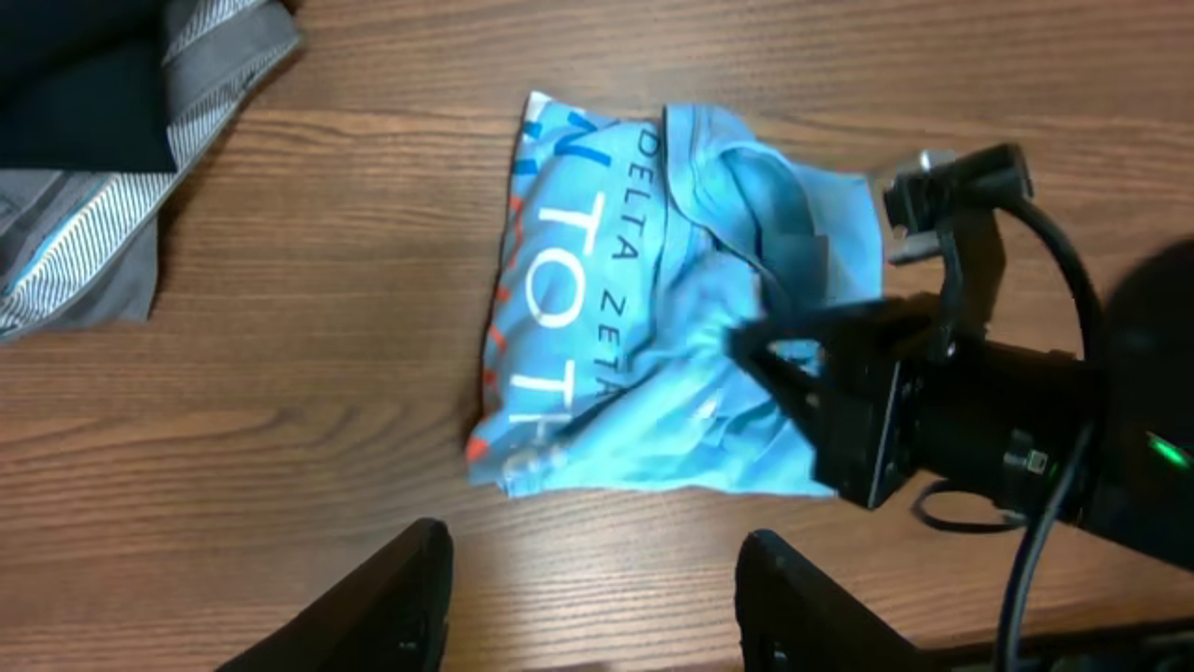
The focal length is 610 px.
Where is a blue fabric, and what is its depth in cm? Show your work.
Pixel: (678, 230)
Edges: (654, 490), (715, 106)
Size in pixels = sqrt((715 - 654)**2 + (490 - 106)**2) = 389 px
Actual size ~ 21.3 cm
Depth = focal length * actual size / size in pixels = 610 * 21.3 / 389 = 33.4 cm
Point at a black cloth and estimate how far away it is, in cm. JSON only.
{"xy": [81, 45], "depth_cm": 21.7}
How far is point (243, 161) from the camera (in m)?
0.318
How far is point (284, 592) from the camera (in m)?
0.359
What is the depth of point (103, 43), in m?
0.223
